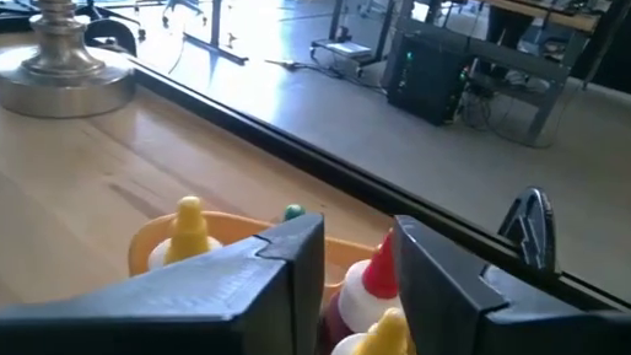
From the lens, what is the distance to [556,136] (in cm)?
287.4

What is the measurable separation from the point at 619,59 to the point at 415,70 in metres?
2.484

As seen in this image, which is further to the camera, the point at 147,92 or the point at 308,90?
the point at 308,90

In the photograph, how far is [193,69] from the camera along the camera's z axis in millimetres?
2793

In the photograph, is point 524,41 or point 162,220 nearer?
point 162,220

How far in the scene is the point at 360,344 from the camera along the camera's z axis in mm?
121

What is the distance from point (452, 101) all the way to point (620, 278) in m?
1.411

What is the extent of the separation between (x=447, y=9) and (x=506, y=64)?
2.399 feet

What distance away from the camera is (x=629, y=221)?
6.710 feet

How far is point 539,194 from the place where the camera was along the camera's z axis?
32.3 centimetres

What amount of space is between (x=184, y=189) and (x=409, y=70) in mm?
2599

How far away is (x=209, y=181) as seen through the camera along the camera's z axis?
35.1cm

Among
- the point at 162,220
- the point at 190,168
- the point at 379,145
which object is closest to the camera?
the point at 162,220

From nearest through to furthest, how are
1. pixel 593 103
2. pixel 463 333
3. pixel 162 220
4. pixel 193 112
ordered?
pixel 463 333 < pixel 162 220 < pixel 193 112 < pixel 593 103

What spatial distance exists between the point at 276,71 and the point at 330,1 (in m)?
2.338

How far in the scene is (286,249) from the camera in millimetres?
78

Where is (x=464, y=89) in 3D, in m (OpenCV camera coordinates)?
(1.018, -0.605, 2.671)

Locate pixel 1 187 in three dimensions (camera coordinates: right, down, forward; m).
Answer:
(-0.234, 0.007, 0.301)

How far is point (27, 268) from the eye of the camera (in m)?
0.247

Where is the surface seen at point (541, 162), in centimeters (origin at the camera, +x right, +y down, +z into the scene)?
(143.2, -9.4, 247.3)

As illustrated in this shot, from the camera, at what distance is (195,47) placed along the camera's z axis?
3177 mm

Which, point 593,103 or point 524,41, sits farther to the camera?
point 593,103

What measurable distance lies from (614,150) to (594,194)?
2.903 feet
